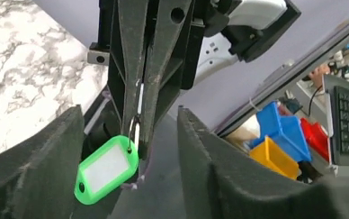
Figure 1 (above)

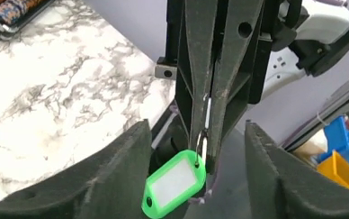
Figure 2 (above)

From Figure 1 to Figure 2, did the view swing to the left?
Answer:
Yes
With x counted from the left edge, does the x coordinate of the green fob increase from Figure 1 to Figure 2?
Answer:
Yes
